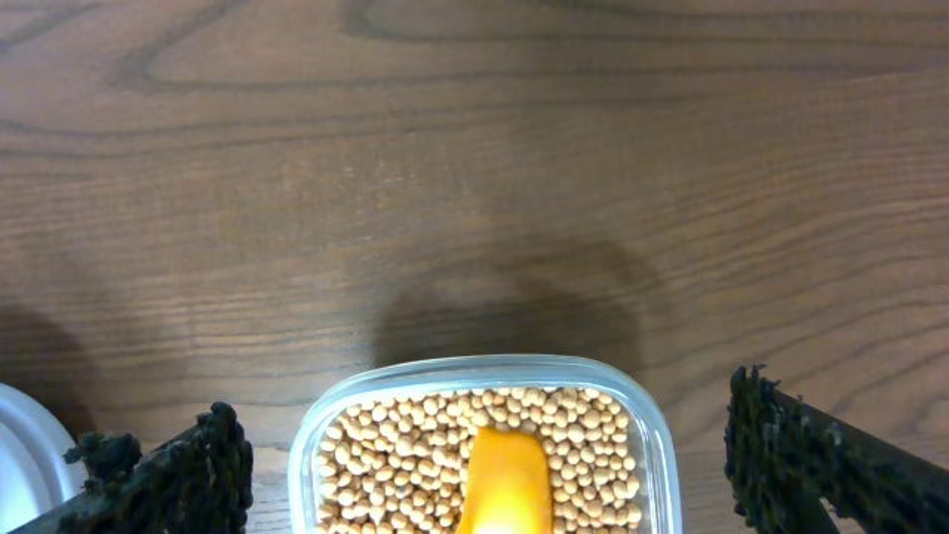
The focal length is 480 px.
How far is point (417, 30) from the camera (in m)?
0.264
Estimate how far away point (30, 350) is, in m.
0.283
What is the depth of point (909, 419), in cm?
25.6
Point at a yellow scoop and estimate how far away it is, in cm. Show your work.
Pixel: (509, 487)
Edge pixels: (467, 481), (547, 481)
Span in the image = 547 − 467 = 80 px
Physical span ≈ 3.3 cm
Distance = focal length × physical span ÷ span in the image = 480 × 3.3 ÷ 80 = 19.8 cm
